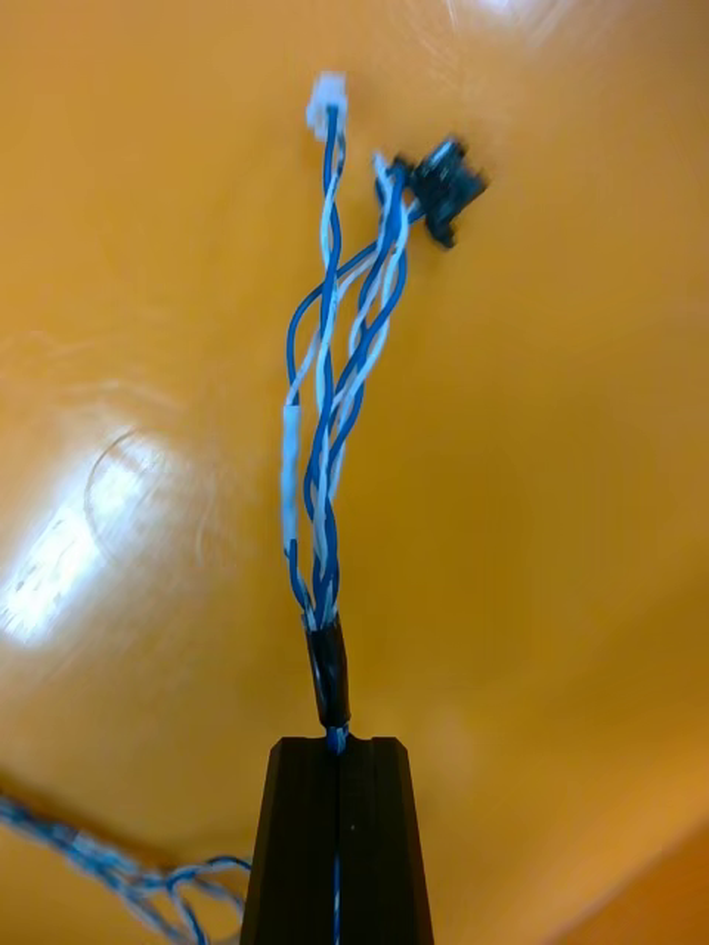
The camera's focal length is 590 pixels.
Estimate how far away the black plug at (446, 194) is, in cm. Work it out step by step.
Actual size ≈ 1.1 cm
Edge pixels: (421, 211), (481, 173)
Size in the image = √((481 - 421)² + (211 - 173)²) = 71 px
Depth = focal length · actual size / size in the image = 590 · 1.1 / 71 = 9.1 cm
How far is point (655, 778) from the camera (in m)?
0.127
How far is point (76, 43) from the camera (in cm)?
9.0
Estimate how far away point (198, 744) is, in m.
0.128
